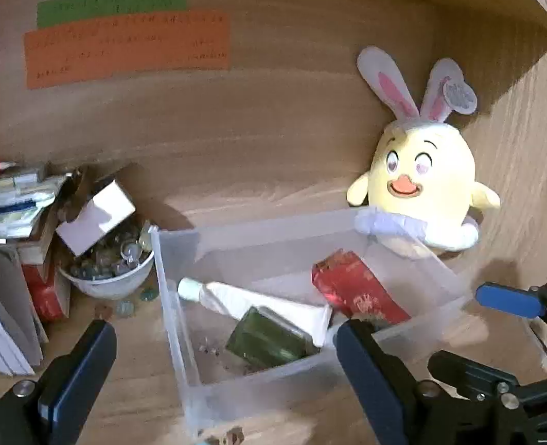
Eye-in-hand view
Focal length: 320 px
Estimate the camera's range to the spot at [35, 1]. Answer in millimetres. Estimated at 176 millimeters.
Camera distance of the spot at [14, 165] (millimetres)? 232 millimeters.
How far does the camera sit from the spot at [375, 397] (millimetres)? Roughly 79 millimeters from the viewpoint.
